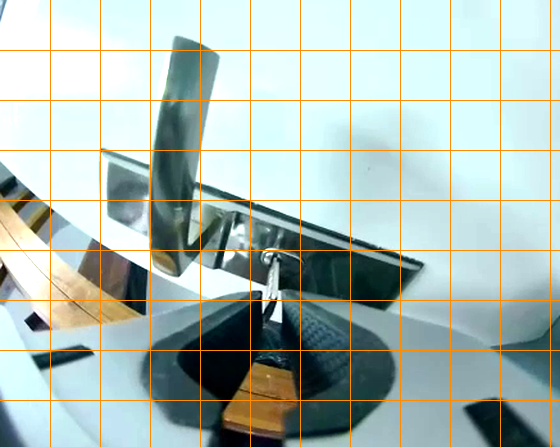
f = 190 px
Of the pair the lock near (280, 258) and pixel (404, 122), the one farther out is the lock near (280, 258).
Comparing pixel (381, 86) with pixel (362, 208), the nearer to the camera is pixel (381, 86).
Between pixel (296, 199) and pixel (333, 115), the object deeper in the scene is pixel (296, 199).
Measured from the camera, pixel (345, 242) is 16 cm away.
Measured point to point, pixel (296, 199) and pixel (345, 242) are 5 cm apart.
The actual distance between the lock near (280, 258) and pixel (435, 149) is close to 15 cm.
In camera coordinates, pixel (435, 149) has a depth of 12 cm.
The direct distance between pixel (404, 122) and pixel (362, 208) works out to 7 cm.
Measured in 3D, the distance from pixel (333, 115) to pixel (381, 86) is 4 cm.
